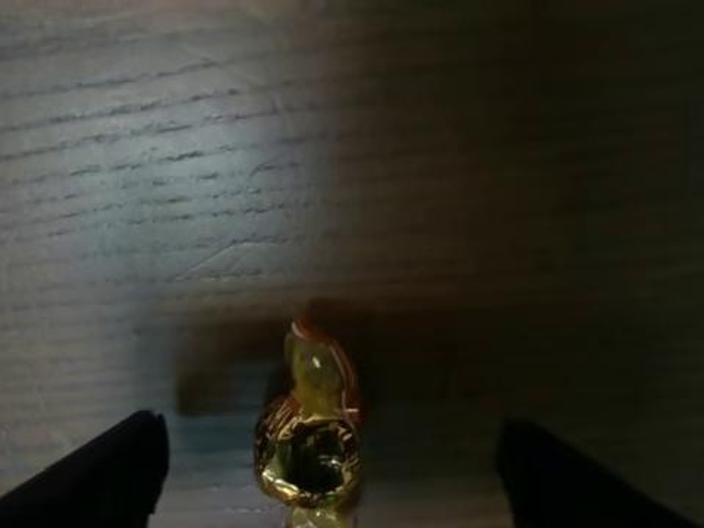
the single gold candy at <308, 442> z distance from camera - 9 cm
the point at <365, 84> / the single gold candy at <308, 442> distance - 7 cm
real distance the point at <6, 250> to the point at <401, 229> - 8 cm
depth at the point at <365, 84> - 9 cm
viewer distance to the point at <167, 254> - 9 cm
sensor-to-point at <308, 493> distance - 9 cm
distance camera to the point at <401, 229> - 10 cm
measured depth of the point at <184, 33> - 8 cm
